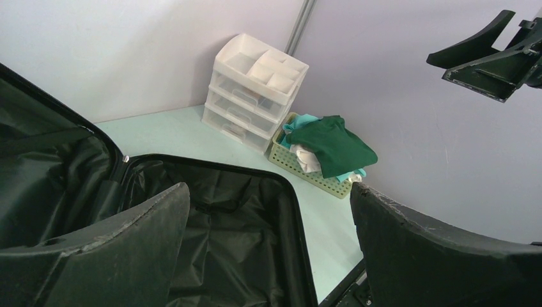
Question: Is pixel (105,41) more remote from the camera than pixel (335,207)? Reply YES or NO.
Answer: NO.

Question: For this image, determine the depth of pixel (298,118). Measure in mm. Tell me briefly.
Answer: Roughly 892 millimeters from the viewpoint.

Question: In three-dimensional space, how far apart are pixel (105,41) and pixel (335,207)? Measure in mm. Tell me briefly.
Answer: Approximately 741 millimeters.

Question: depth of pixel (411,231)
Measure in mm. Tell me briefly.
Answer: The camera is 83 millimeters from pixel (411,231).

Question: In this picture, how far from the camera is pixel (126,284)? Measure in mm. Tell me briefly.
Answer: About 84 millimeters from the camera.

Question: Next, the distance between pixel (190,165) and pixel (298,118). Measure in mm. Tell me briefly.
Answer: Close to 407 millimeters.

